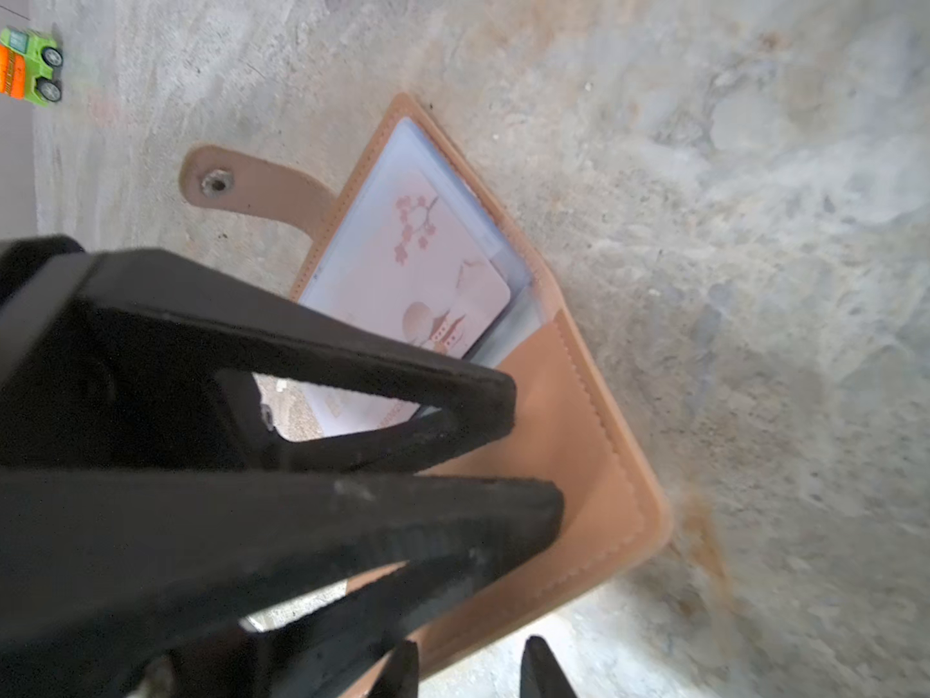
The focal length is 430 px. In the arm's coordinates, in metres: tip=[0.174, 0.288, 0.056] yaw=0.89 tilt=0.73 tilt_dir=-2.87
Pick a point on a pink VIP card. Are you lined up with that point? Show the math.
Pink VIP card: at (417, 291)
Spot straight below the gripper: (468, 657)
Offset right in the picture ≈ -0.052 m
Offset up in the picture ≈ 0.084 m
Picture right, in the arm's axes = (cos(yaw), sin(yaw)) = (cos(0.89), sin(0.89)) = (0.629, 0.777)
Picture up, in the arm's axes = (-sin(yaw), cos(yaw)) = (-0.777, 0.629)
Move = offset right × picture right + offset up × picture up = -0.052 × (0.629, 0.777) + 0.084 × (-0.777, 0.629) = (-0.098, 0.012) m
Goal = tip + move = (0.174, 0.288) + (-0.098, 0.012) = (0.076, 0.300) m
Distance to move = √((-0.098)² + 0.012²) = 0.099 m
Lined up (within 0.02 m)? 0.099 ≥ 0.02, so no
